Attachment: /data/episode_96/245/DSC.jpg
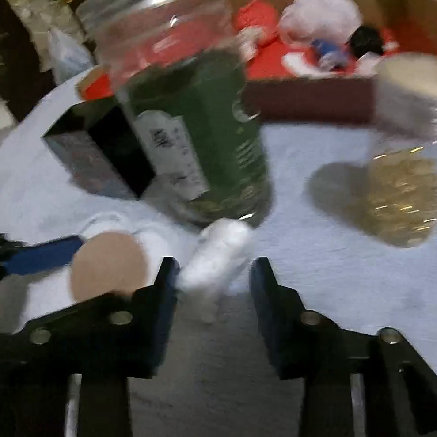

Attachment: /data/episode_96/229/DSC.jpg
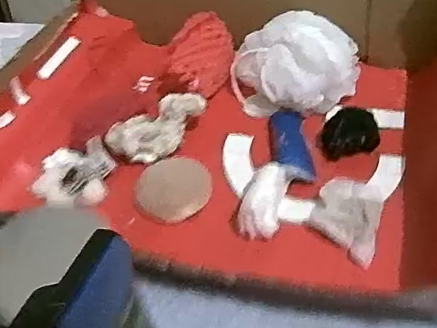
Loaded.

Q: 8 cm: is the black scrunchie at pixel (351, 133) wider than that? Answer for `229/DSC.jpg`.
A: no
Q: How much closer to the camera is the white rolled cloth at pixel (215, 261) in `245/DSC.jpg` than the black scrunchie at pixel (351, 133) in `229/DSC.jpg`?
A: 24.5 cm
